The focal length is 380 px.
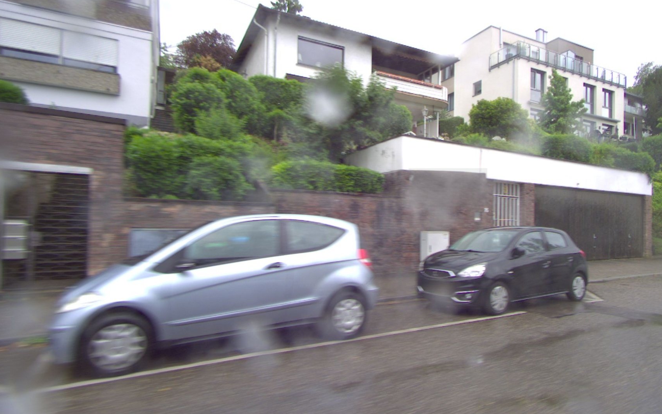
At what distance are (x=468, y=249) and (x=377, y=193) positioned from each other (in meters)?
4.24

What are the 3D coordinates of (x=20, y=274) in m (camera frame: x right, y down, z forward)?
(-6.27, 1.32, 8.06)

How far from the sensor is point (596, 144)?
18.3 m

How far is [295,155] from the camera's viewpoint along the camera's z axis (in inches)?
480

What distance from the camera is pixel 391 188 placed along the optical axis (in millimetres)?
11074

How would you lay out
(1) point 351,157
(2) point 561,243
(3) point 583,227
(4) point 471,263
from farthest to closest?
(3) point 583,227, (1) point 351,157, (2) point 561,243, (4) point 471,263

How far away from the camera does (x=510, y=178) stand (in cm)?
1276

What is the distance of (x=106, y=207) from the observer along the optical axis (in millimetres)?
7486

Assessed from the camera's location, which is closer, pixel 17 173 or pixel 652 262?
pixel 17 173

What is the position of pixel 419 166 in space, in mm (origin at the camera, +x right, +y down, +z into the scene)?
(2570, -1109, 11013)

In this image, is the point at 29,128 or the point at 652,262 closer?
the point at 29,128

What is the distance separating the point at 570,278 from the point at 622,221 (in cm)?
1207

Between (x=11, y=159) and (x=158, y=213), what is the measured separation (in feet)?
7.97

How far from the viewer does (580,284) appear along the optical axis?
7471 millimetres

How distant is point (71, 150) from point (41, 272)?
284cm

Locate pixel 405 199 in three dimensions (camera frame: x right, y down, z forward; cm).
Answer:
(212, -19, 1082)

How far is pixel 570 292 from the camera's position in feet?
23.8

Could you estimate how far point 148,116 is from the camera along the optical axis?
53.6 ft

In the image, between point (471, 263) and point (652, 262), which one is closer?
point (471, 263)

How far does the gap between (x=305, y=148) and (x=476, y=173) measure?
5489 millimetres

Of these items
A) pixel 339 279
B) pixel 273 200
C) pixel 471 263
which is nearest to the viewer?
pixel 339 279

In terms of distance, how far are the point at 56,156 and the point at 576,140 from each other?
17141 mm

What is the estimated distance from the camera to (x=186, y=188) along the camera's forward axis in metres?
8.90
